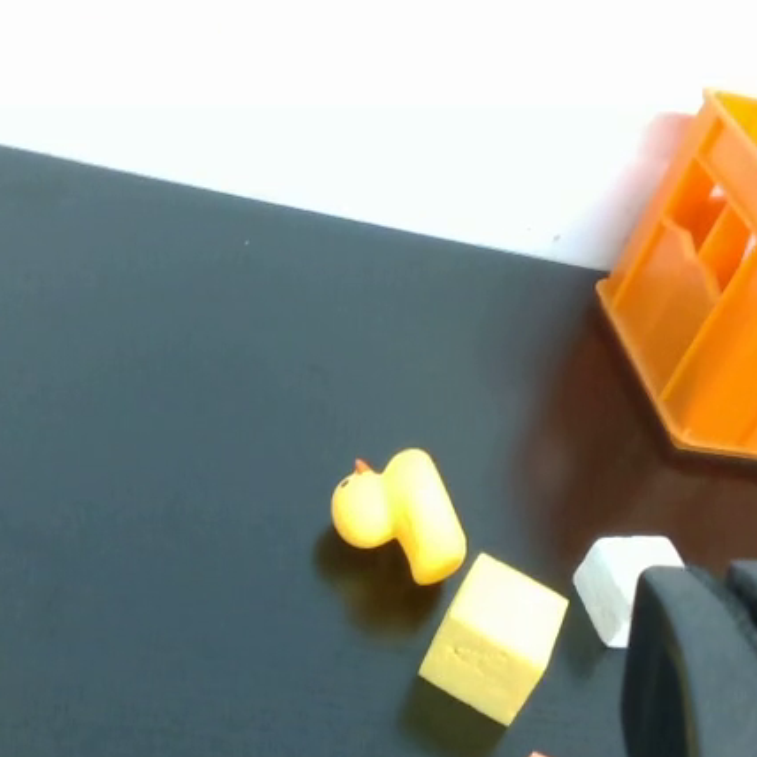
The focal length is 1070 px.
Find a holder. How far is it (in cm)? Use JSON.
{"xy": [749, 342], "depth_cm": 49.7}
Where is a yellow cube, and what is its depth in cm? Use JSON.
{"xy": [497, 634], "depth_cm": 36.9}
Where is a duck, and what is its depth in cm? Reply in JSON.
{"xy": [398, 512], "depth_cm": 41.2}
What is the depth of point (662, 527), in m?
0.495
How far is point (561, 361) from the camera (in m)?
0.580
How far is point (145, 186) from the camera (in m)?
0.601
